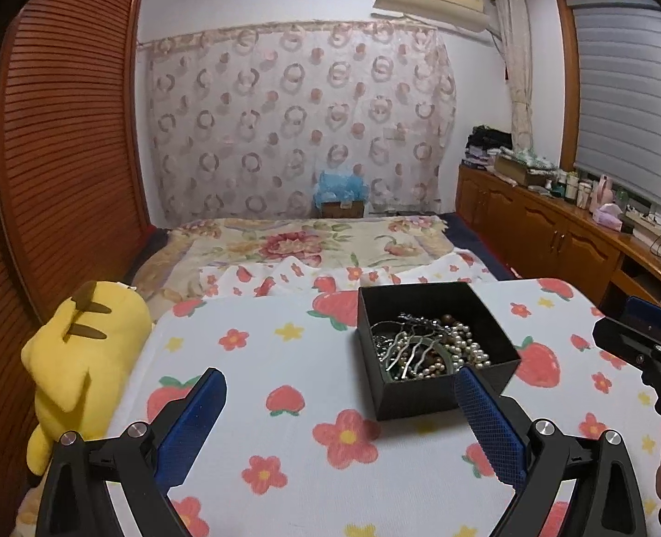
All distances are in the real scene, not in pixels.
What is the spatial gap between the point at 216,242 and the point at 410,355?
3.668 feet

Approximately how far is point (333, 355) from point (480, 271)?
87.0cm

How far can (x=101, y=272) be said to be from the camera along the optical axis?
0.751m

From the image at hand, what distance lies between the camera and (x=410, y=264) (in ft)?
3.466

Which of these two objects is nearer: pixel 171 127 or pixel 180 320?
pixel 180 320

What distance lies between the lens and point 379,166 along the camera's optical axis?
204.5 cm

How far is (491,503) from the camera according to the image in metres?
0.133

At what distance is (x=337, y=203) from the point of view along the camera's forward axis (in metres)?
1.938

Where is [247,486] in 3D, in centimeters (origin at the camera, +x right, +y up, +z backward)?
(-6.6, -16.4, -16.2)

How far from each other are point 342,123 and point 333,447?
6.792ft

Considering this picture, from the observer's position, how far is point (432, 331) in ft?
0.908

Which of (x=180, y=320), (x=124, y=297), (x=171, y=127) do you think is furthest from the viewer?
(x=171, y=127)

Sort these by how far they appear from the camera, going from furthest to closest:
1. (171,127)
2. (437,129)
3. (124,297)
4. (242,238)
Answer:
1. (437,129)
2. (171,127)
3. (242,238)
4. (124,297)

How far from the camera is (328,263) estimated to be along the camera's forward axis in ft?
3.504

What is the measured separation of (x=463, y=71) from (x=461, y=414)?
243.4 cm

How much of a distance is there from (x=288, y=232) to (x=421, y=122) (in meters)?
1.393

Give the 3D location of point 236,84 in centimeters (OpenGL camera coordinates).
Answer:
(-66.8, 131.4, -162.8)

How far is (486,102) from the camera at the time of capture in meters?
1.791

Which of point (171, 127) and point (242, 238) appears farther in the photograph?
point (171, 127)

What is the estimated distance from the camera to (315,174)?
2042 mm

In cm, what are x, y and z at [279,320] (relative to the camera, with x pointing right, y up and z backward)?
(-6.2, -6.3, -33.9)

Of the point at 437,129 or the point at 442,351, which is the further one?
the point at 437,129

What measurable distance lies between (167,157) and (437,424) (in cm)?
229.4
